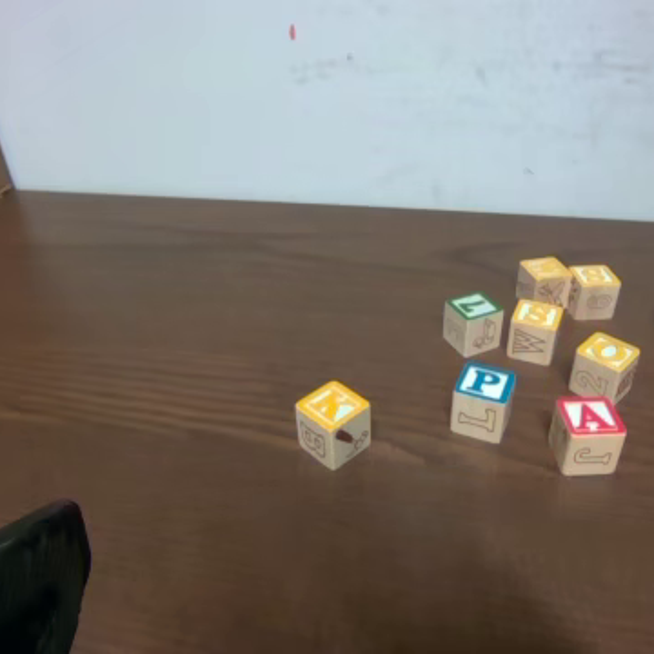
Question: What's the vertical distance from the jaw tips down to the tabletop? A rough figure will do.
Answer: The tips are 162mm up.

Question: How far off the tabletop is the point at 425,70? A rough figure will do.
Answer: Its height is 135mm.

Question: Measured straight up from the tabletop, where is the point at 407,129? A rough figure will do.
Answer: It's 80mm up.

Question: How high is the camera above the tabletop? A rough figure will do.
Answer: It's 243mm up.

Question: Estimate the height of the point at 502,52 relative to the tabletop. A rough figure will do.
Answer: It's 152mm up.

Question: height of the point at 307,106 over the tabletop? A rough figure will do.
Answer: It's 99mm up.

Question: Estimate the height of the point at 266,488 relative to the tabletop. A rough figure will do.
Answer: It's 0mm up.

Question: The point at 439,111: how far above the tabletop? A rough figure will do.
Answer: Its height is 98mm.

